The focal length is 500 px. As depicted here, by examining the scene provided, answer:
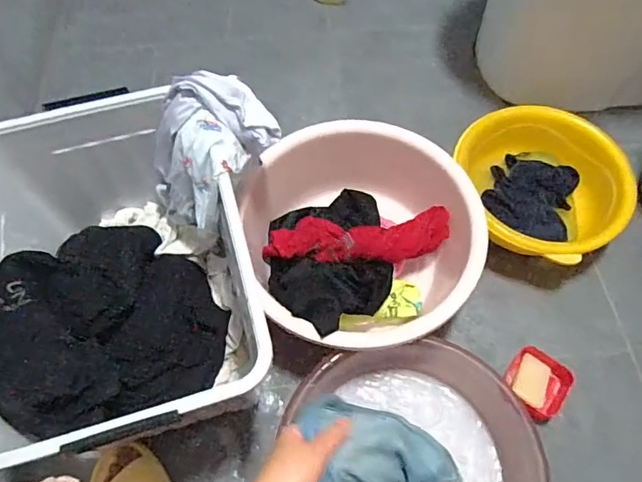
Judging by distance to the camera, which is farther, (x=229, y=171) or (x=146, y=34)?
(x=146, y=34)

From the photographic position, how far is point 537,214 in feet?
3.024

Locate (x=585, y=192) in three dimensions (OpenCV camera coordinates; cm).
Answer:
(47.6, -8.8, 89.3)

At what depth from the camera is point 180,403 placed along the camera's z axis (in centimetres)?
50.2

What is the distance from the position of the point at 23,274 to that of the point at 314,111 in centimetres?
72.2

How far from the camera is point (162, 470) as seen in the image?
71.8cm

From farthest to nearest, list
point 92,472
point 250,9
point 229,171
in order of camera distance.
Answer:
1. point 250,9
2. point 92,472
3. point 229,171

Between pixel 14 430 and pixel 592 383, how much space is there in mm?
797

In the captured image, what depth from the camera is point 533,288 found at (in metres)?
0.852

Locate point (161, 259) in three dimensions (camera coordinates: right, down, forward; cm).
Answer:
(-25.9, 3.1, 80.5)

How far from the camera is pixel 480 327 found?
833mm

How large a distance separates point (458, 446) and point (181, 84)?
0.633 meters

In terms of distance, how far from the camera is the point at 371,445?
1.596 ft

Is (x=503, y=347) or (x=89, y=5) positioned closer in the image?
(x=503, y=347)

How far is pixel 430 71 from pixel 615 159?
0.423 m

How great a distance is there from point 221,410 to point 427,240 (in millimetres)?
424

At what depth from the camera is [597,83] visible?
1.179m

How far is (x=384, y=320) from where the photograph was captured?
2.577 feet

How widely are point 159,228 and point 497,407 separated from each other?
0.605 meters

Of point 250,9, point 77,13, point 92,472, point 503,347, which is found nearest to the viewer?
point 92,472

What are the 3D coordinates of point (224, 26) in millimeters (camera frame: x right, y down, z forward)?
(-249, -552, 1274)

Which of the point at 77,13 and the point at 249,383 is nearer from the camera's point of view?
the point at 249,383

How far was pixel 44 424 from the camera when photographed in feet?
1.848
